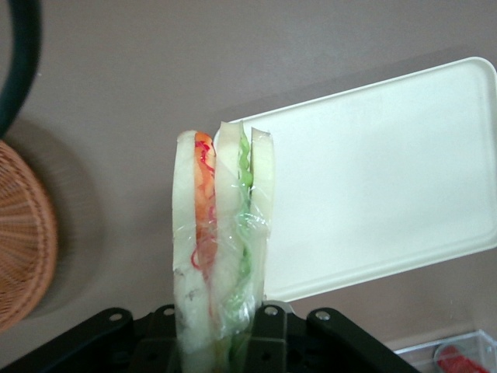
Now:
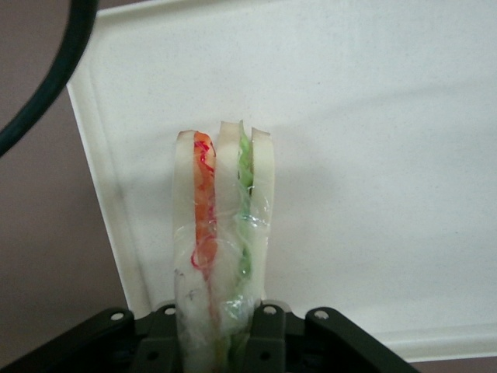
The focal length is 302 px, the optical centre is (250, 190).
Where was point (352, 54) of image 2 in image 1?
[347, 126]
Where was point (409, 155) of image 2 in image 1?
[379, 169]
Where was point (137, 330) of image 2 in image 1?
on the gripper
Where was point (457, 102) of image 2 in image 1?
[397, 143]
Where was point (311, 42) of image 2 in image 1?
[327, 123]
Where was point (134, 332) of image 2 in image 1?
on the gripper
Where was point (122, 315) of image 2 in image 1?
on the gripper
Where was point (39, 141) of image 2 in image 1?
hidden
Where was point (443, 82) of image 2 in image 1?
[389, 135]
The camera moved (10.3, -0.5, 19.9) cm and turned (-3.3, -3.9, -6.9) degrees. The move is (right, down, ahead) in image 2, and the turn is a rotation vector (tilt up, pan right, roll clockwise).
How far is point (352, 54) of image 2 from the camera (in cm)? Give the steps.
Match in image 1: (347, 126)
Lens distortion: small
Without the rotation = (347, 126) rotated by (3.3, 3.9, 6.9) degrees = (380, 120)
Parallax in y = 120 - 54 = 66 px
Pixels from centre = 120 - 190 = -70 px
Depth = (focal length · move down - pixels from centre · move ahead) / parallax = (302 · (-0.5) - (-70) · 19.9) / 66 = (-151 - (-1393)) / 66 = 1242 / 66 = 18.8 cm
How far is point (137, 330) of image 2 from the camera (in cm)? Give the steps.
Match in image 1: it moves with the camera, so can't triangulate
Depth ≈ 11.1 cm
